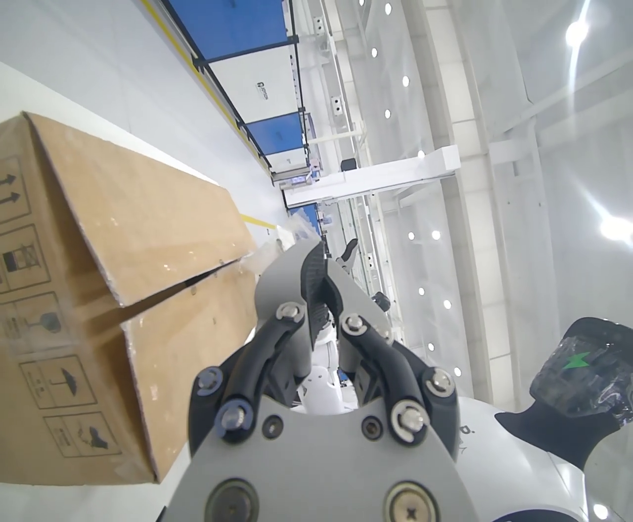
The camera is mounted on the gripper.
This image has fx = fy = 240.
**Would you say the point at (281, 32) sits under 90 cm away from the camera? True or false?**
false

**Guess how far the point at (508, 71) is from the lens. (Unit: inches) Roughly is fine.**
Roughly 209 in from the viewpoint.

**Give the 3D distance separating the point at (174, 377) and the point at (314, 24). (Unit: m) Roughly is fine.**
approx 9.02 m

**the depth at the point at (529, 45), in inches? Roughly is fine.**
That's 178 in.

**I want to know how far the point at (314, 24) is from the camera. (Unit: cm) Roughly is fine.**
I'd estimate 622 cm.

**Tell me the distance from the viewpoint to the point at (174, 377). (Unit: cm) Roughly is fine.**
18 cm or so.

